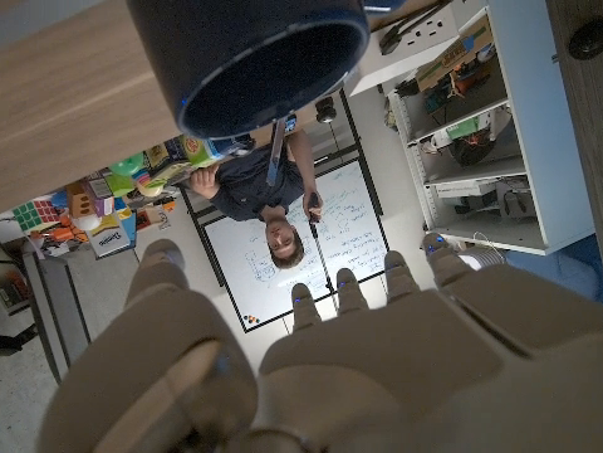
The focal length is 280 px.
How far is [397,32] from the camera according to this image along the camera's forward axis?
1.221ft

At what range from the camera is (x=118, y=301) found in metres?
1.788

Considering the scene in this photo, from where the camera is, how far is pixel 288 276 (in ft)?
6.564

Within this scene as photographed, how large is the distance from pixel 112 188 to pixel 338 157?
5.574 feet

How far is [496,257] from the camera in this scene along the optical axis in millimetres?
1582

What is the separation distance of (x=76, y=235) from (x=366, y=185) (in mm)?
1636

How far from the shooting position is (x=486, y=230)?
5.672ft

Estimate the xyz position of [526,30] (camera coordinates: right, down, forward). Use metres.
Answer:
(0.915, -0.726, 1.203)

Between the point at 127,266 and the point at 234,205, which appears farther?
the point at 127,266

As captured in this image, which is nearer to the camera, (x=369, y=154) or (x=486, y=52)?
(x=486, y=52)

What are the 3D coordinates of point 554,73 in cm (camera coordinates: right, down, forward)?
(105.5, -58.2, 123.2)

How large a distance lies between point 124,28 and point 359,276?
199.2 centimetres

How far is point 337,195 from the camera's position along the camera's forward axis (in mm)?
1978

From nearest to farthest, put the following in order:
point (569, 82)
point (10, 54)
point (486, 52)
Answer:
1. point (10, 54)
2. point (569, 82)
3. point (486, 52)

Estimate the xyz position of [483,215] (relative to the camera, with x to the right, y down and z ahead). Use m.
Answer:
(1.257, -0.063, 1.985)

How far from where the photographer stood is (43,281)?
63.3 cm

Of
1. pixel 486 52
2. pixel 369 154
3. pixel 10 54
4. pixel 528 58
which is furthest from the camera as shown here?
pixel 369 154

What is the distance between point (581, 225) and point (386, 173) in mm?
1180

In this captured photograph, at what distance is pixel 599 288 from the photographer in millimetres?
1132

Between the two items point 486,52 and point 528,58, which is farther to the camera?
point 486,52

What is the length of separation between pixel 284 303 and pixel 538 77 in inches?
68.88

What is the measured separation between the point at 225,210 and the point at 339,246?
87.9 centimetres

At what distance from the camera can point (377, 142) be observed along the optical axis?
221.9cm
